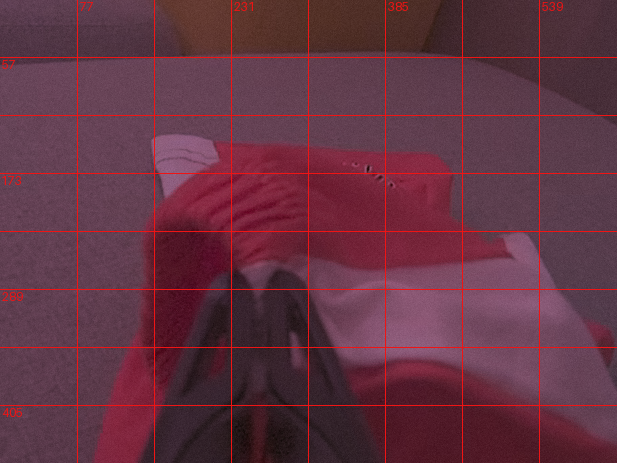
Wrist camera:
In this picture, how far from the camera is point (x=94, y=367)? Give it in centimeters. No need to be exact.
22 cm
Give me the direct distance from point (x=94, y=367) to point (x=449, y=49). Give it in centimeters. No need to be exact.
75 cm
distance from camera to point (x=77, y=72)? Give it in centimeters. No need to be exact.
42 cm
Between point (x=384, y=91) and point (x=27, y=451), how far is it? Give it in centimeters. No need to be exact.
40 cm
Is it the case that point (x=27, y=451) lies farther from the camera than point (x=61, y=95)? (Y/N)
N
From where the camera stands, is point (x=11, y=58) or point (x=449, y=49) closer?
Point (x=11, y=58)
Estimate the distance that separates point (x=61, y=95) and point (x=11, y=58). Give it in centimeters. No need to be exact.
22 cm
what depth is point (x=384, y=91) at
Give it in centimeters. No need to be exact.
52 cm
